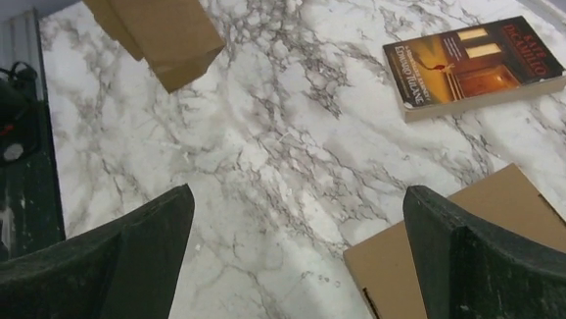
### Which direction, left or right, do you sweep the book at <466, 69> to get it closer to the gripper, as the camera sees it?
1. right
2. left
2.

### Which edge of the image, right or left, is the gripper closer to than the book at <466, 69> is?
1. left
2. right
1.

